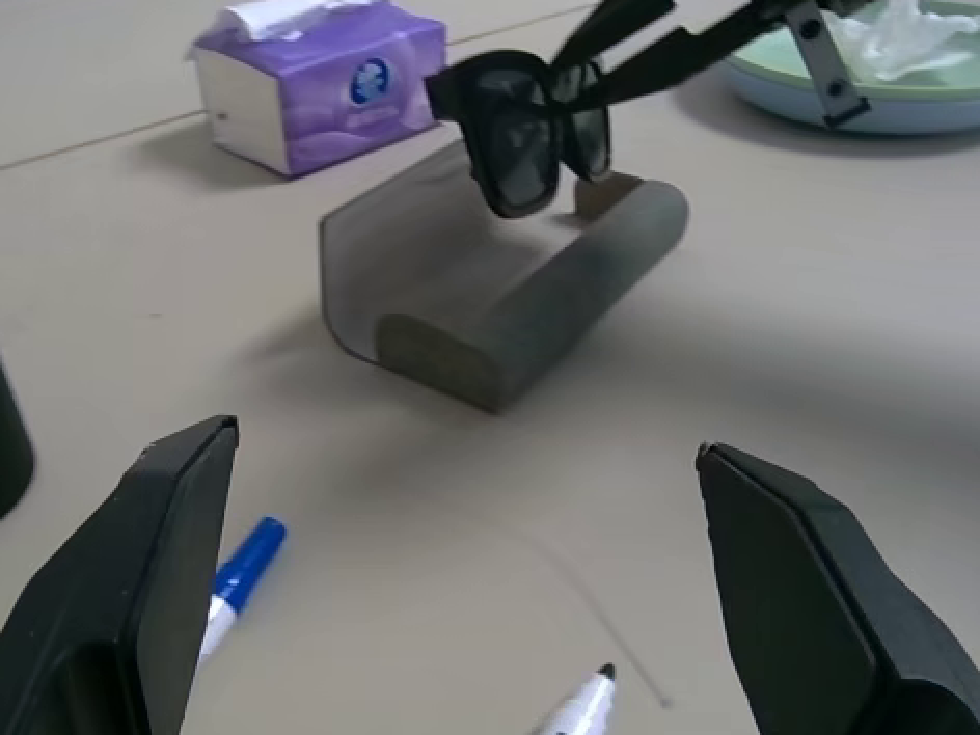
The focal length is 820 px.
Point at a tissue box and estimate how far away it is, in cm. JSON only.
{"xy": [304, 102], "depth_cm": 44.3}
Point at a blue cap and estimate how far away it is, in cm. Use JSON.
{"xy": [239, 574], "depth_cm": 23.8}
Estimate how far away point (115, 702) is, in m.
0.08
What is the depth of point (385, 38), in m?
0.46
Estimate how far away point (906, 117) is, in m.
0.44
